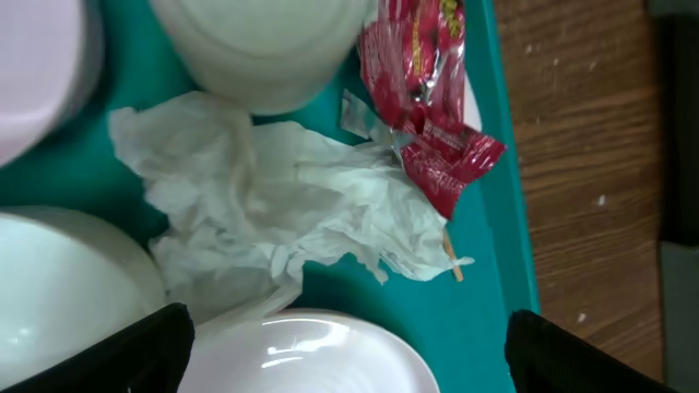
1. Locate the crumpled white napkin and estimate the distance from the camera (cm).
column 273, row 197, 13.1 cm
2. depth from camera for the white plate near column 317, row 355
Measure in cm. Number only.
20.8
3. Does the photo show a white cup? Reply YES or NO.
YES
